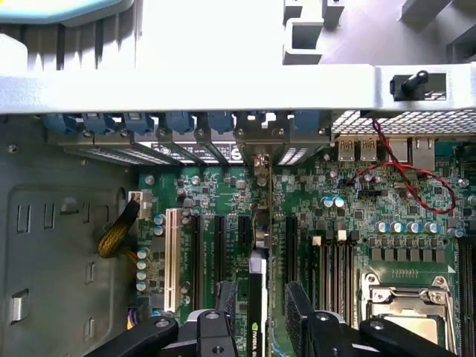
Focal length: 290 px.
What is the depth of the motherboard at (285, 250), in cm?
24.6
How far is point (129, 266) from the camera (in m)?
0.260
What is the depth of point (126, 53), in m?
0.288
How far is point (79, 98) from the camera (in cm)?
11.2
